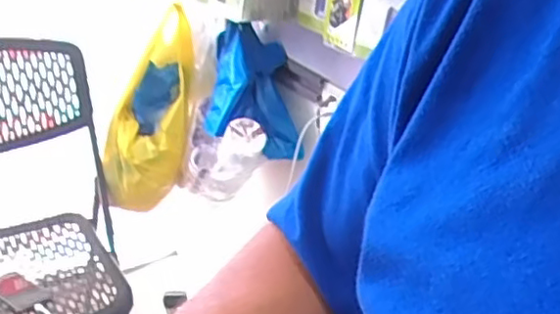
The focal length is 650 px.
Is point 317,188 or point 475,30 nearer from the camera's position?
point 475,30

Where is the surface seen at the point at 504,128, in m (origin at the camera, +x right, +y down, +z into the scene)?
(0.070, -0.009, 0.201)

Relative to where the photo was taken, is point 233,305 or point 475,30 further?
point 233,305

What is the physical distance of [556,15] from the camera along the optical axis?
0.205m

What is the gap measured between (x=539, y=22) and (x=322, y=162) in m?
0.162

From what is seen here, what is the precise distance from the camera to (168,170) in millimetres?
1421

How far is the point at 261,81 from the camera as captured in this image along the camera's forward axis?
1419mm

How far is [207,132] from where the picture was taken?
1379 mm

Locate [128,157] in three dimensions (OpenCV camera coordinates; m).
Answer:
(-0.323, 0.002, 1.377)

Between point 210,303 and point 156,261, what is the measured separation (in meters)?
1.760

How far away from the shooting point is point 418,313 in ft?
0.652

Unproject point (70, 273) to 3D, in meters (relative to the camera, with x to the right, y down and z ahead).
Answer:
(-0.455, 0.254, 1.395)

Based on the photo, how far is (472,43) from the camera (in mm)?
223

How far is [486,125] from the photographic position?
0.210 metres

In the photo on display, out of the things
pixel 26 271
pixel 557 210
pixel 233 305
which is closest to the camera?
pixel 557 210

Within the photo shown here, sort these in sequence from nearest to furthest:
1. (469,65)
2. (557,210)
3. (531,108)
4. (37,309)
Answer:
1. (557,210)
2. (531,108)
3. (469,65)
4. (37,309)

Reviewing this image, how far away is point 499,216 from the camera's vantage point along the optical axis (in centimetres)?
18.9

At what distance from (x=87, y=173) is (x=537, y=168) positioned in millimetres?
1409

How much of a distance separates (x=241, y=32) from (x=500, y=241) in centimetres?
128.1

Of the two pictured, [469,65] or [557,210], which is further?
[469,65]

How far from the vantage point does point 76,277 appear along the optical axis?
136.8 centimetres

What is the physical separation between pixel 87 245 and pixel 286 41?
629 millimetres
